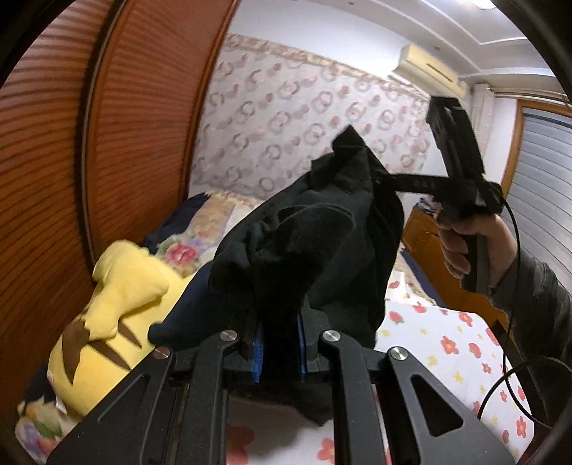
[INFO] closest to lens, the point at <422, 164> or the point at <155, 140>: the point at <155, 140>
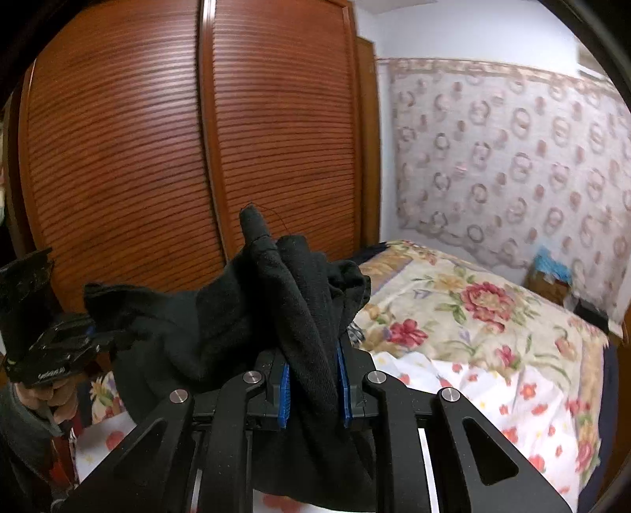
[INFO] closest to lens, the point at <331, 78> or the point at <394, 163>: the point at <331, 78>
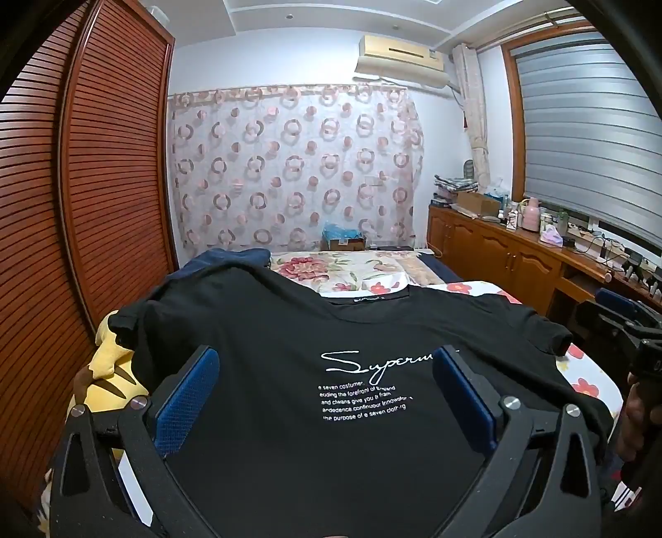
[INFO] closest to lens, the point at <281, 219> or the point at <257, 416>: the point at <257, 416>
